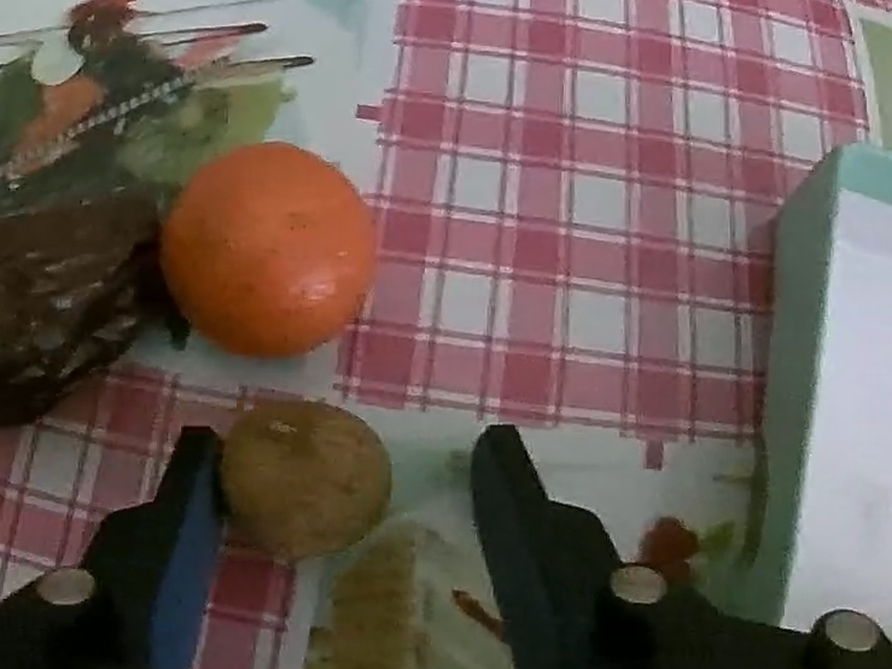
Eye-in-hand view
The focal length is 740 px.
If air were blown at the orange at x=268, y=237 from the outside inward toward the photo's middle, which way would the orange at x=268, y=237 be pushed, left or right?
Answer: right
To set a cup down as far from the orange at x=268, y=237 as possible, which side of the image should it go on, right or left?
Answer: right
